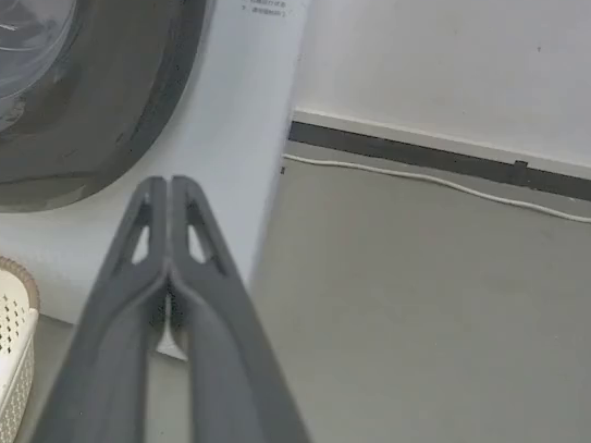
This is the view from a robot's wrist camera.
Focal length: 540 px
Which lies at the greater depth: the surface at 444,162 or the surface at 450,21? Use a full sentence.
Given the surface at 444,162 and the surface at 450,21, the farther one from the lens is the surface at 444,162.
Which is nearer to the camera, would you say: the surface at 27,297 or the surface at 12,91? Use a full sentence.
Of the two, the surface at 27,297 and the surface at 12,91, the one nearest the camera is the surface at 12,91.
Which lies at the greater depth: the surface at 507,315 or the surface at 201,120? Use a full sentence.
As for the surface at 507,315 and the surface at 201,120, the farther away is the surface at 507,315.
Depth estimate for the surface at 472,256, please. Use a full sentence.
Along the camera's viewing axis, the surface at 472,256 is 0.902 m out.
How far from the surface at 472,256 is the surface at 507,315? Use a full sentence.
The distance of the surface at 507,315 from the surface at 472,256 is about 0.108 m.
